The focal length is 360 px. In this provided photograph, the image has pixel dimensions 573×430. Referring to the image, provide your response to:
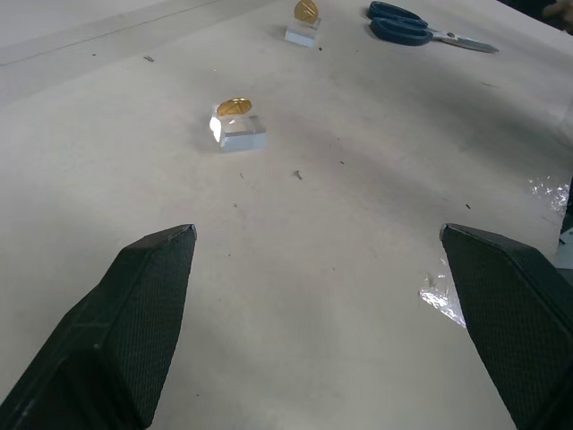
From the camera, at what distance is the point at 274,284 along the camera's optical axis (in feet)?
0.627

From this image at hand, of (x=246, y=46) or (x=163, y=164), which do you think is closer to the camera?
(x=163, y=164)

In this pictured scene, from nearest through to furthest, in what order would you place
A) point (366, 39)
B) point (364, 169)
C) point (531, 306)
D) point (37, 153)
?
point (531, 306)
point (37, 153)
point (364, 169)
point (366, 39)

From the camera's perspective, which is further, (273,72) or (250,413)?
(273,72)

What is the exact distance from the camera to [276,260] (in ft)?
0.660

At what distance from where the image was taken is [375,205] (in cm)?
24.4

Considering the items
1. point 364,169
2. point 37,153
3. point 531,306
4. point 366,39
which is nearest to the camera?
point 531,306

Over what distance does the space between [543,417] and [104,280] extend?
83 millimetres

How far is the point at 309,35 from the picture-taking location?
34.8 cm

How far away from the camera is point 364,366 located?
173mm

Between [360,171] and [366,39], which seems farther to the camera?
[366,39]

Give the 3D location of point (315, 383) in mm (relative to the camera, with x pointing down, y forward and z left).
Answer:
(78, 164, -13)

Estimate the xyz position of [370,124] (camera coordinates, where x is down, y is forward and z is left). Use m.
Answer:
(-0.077, 0.298, -0.069)

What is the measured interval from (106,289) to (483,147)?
33.5cm

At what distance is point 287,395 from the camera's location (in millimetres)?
158

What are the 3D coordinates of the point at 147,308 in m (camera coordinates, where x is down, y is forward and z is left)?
(0.018, 0.068, 0.027)

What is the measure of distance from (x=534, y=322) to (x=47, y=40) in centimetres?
34.4

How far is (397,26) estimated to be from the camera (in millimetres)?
414

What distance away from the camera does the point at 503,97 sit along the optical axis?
0.384 m

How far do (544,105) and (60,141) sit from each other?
18.42 inches

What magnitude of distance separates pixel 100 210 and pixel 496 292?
19.0 cm

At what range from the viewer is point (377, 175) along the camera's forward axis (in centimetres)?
26.2

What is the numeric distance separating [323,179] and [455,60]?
287mm
